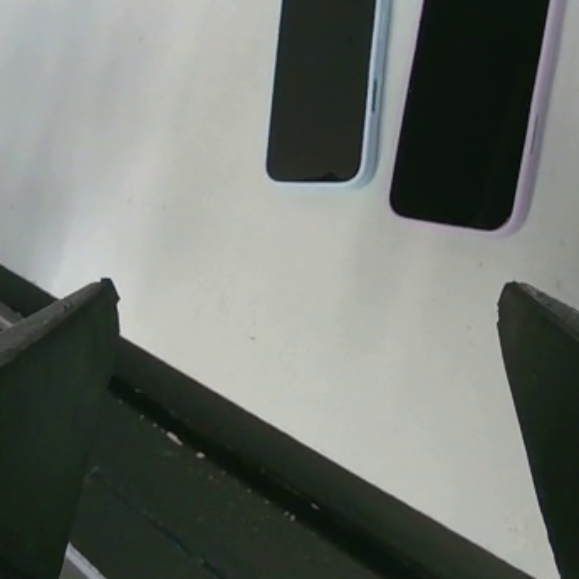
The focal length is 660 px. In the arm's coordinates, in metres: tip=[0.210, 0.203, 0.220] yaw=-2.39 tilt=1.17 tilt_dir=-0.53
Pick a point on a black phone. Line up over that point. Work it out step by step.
Black phone: at (333, 17)
Going straight down, the gripper lands at: (554, 321)
Offset right in the picture ≈ -0.108 m
Offset up in the picture ≈ 0.180 m
Picture right, in the arm's axes = (cos(yaw), sin(yaw)) = (cos(-2.39), sin(-2.39)) = (-0.731, -0.683)
Picture up, in the arm's axes = (-sin(yaw), cos(yaw)) = (0.683, -0.731)
Move = offset right × picture right + offset up × picture up = -0.108 × (-0.731, -0.683) + 0.180 × (0.683, -0.731) = (0.202, -0.058) m
Target = tip + move = (0.210, 0.203) + (0.202, -0.058) = (0.412, 0.145) m
Length of the move = √(0.202² + (-0.058)²) = 0.210 m
Lined up before the move (within 0.02 m)? 0.210 ≥ 0.02, so no
